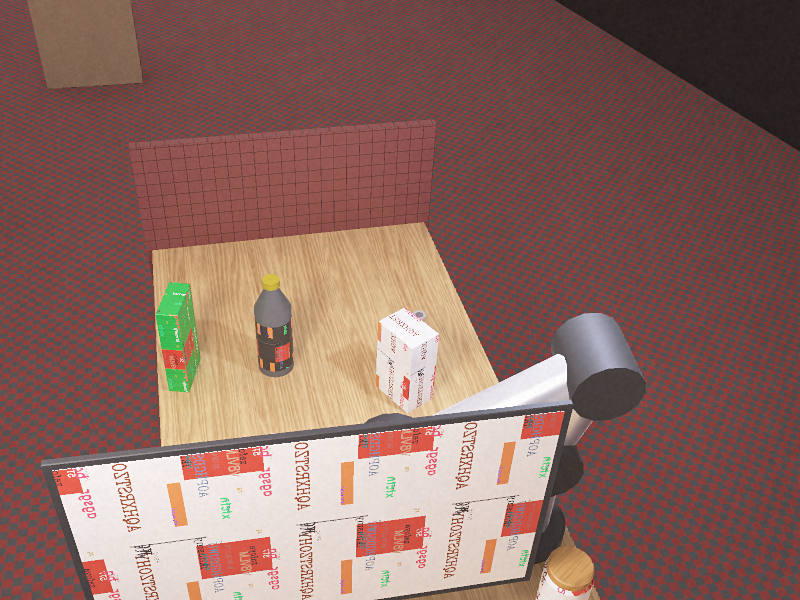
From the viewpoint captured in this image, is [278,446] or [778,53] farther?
[778,53]

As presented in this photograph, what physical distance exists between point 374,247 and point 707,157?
2.517m

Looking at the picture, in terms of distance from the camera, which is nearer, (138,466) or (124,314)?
(138,466)

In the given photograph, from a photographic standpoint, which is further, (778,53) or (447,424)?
(778,53)

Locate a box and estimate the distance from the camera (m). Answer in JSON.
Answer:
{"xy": [178, 336], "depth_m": 1.449}

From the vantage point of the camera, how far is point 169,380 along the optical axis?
4.980ft

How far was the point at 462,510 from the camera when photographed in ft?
3.357

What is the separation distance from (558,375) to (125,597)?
1.932 feet

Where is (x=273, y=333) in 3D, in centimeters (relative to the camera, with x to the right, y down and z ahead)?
(-22.2, 5.9, 150.6)

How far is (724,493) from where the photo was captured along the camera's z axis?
241.6 centimetres

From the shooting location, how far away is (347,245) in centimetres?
190.0

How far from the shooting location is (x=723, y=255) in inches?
130.12

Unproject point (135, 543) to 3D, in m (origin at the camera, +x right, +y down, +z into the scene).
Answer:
(-0.291, 0.268, 0.945)

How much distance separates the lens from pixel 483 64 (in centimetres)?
455.0

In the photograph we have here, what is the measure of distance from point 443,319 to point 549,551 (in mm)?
569

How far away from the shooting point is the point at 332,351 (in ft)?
5.363

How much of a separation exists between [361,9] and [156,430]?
131.69 inches

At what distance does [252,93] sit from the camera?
4.173 metres
